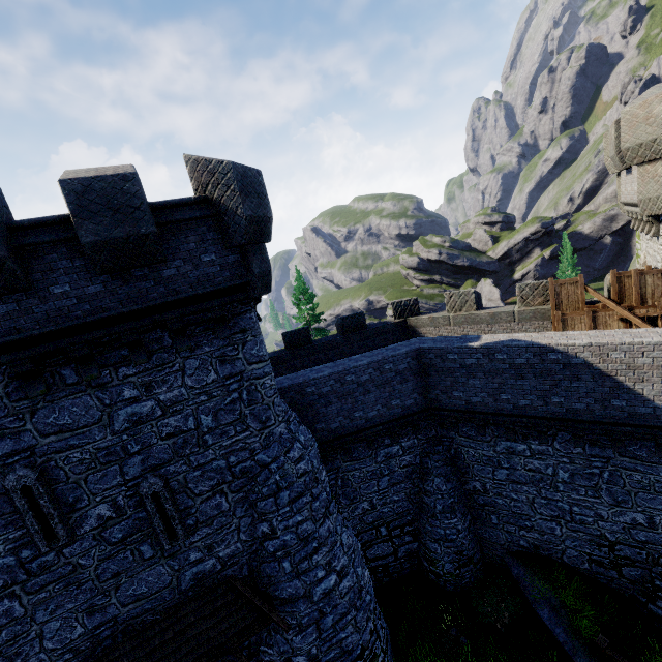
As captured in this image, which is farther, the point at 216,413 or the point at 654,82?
the point at 654,82

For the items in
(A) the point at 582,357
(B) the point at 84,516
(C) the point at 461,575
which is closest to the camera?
(B) the point at 84,516

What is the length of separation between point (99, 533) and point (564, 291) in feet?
54.7

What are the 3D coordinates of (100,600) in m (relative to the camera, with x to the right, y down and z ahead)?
(-5.69, 6.66, 8.18)

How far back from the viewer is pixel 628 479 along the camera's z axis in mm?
10641

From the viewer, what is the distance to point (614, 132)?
1253 centimetres

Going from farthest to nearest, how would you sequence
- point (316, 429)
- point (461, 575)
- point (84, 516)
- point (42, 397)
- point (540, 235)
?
point (540, 235)
point (461, 575)
point (316, 429)
point (84, 516)
point (42, 397)

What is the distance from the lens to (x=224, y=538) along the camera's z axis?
9.41 metres

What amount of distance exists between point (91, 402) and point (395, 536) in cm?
1318

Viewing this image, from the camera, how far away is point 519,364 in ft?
35.5

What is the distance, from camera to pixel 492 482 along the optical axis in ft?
43.4

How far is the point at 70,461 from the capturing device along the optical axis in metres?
7.58

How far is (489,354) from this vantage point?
442 inches

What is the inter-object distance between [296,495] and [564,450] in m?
9.24

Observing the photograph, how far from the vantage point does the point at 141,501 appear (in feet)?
27.3

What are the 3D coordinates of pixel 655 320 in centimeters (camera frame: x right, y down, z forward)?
(1109, -37, 1132)

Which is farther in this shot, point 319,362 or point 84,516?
point 319,362

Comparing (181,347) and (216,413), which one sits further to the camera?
(216,413)

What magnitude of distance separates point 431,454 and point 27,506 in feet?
42.0

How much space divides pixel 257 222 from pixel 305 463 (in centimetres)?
700

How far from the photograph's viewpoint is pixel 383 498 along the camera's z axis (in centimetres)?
1409

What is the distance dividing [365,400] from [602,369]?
7.36m

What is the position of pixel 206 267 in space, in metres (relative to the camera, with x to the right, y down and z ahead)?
(-2.98, -1.52, 7.93)
